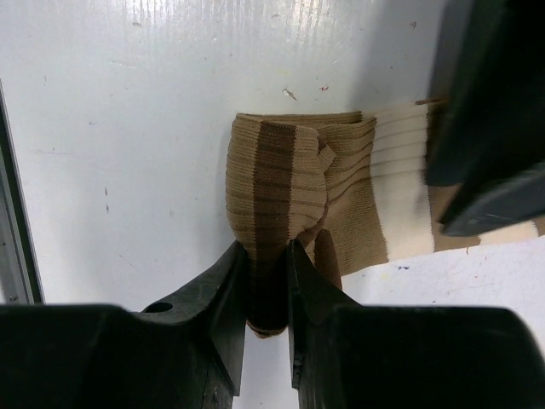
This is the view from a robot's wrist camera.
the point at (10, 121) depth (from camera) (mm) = 128
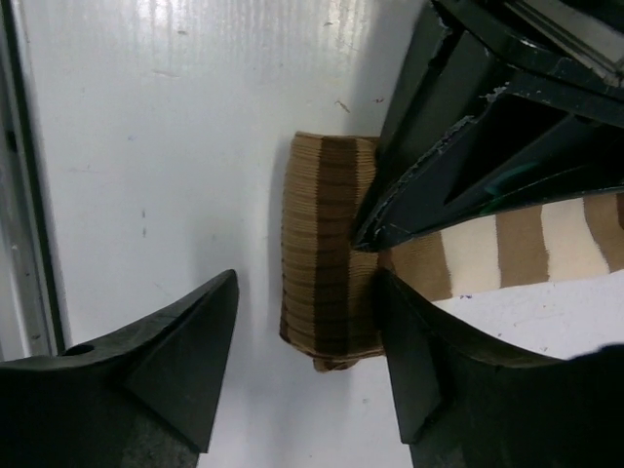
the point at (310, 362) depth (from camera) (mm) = 186
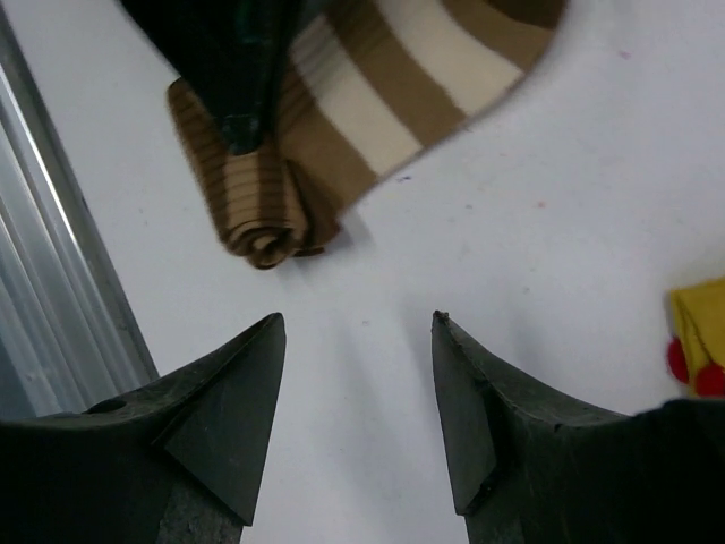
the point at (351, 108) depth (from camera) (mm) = 207
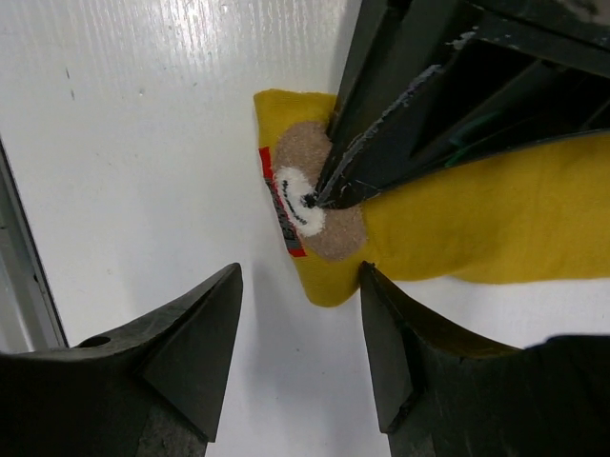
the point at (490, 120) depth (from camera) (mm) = 112
